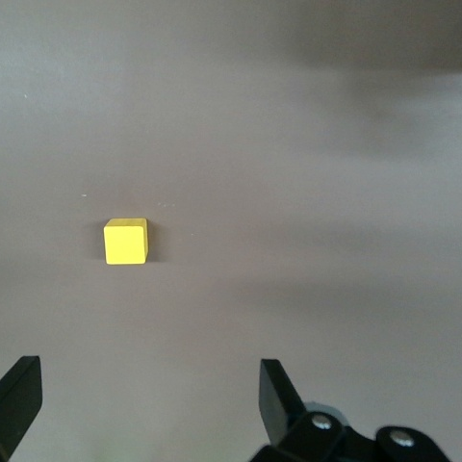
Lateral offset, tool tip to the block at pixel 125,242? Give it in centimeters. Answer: 5.1 cm to the left
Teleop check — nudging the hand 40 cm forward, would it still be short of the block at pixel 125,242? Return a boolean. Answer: False
